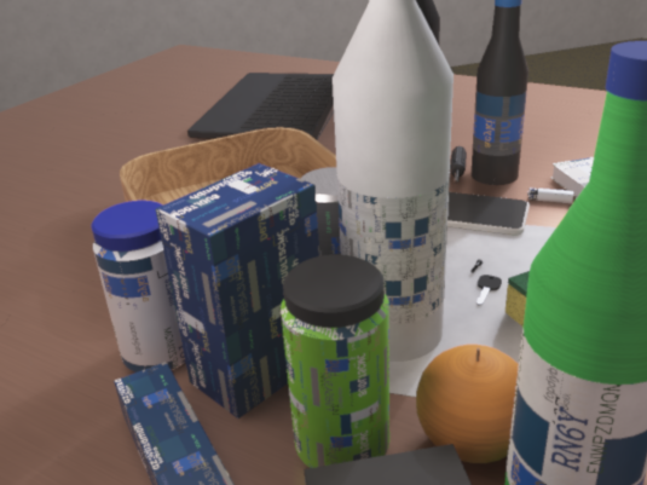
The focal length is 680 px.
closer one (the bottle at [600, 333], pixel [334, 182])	the bottle at [600, 333]
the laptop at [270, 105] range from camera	111.9 cm
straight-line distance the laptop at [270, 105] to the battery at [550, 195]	50.8 cm
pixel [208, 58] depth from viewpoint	143.6 cm
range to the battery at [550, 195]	79.8 cm
